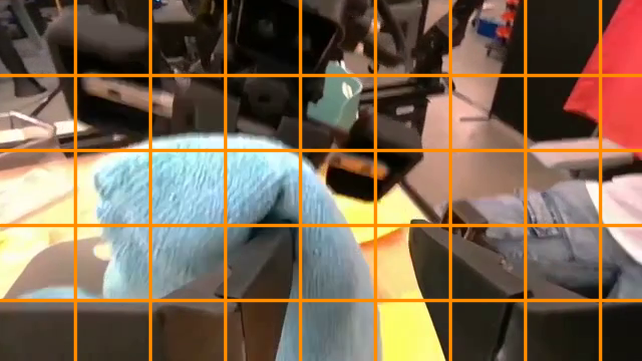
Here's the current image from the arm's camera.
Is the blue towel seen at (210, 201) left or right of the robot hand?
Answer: left
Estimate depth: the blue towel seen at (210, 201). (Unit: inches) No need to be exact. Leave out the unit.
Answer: 4
